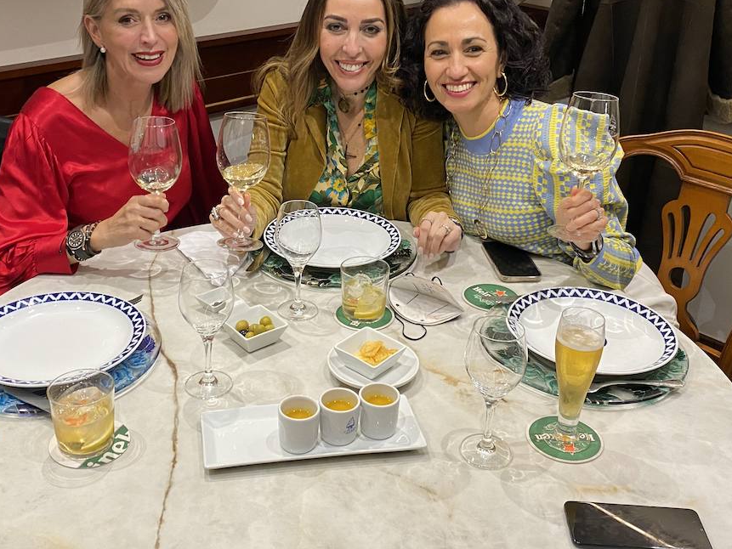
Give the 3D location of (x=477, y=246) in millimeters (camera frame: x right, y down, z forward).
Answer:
(255, -67, 1857)

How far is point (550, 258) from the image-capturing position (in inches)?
71.4

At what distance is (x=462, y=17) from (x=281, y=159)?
0.59 m

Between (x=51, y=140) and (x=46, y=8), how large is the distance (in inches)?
22.1

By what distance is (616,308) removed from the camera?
5.09 feet

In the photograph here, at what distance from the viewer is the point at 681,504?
3.78 ft

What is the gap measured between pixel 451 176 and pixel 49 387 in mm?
1195

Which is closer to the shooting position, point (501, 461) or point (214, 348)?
point (501, 461)

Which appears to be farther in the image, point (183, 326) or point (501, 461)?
point (183, 326)

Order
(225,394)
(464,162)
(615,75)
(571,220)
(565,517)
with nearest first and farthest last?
(565,517) < (225,394) < (571,220) < (464,162) < (615,75)

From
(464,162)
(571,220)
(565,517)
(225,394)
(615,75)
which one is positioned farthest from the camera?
(615,75)

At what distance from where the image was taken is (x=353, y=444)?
1.21 metres

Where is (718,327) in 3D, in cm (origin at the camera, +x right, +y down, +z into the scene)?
(133, 20, 311)

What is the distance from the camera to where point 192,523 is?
3.49ft

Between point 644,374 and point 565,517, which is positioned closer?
point 565,517

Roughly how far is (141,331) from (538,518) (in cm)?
73

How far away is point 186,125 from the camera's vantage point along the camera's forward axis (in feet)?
7.07

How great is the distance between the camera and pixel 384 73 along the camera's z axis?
2071 millimetres

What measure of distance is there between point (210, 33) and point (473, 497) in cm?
196

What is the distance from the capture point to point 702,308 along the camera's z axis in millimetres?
3114

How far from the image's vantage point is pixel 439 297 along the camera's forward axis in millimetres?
1597

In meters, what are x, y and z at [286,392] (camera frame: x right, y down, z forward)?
(-0.13, 0.19, 1.33)

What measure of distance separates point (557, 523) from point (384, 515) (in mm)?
229
